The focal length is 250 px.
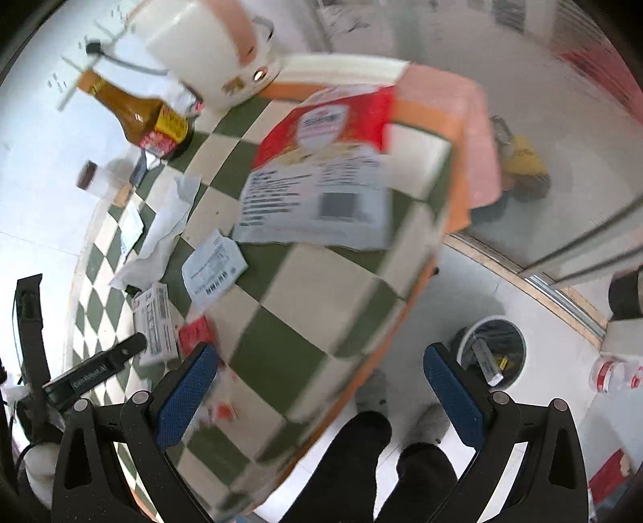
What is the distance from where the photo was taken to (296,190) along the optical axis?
0.22 metres

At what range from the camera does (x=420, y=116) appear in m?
0.20

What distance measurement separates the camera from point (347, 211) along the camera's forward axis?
196 mm

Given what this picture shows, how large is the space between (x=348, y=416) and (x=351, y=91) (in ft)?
3.34

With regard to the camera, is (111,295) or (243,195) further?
(111,295)

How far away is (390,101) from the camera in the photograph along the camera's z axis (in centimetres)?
21.0

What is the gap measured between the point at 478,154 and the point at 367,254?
24.9cm

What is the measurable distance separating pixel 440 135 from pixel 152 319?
14.89 inches

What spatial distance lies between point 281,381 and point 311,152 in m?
0.21

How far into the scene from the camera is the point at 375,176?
0.628 feet

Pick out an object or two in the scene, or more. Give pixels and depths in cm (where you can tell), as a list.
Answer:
- brown sauce bottle [136, 112]: 22.5 cm
- bin [490, 354]: 63.9 cm
- bag [321, 169]: 21.4 cm
- white appliance [212, 44]
- box [157, 326]: 24.7 cm
- plastic bottle [615, 374]

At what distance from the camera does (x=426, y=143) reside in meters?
0.19

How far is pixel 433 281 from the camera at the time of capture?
0.88 metres

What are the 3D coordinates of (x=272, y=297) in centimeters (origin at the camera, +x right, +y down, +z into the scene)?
(-4.2, 2.1, 21.6)

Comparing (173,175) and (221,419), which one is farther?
(173,175)

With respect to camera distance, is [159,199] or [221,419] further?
[159,199]

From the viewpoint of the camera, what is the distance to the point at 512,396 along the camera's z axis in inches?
26.73

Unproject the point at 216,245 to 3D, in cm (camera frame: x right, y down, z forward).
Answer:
(-11.1, -3.0, 25.0)
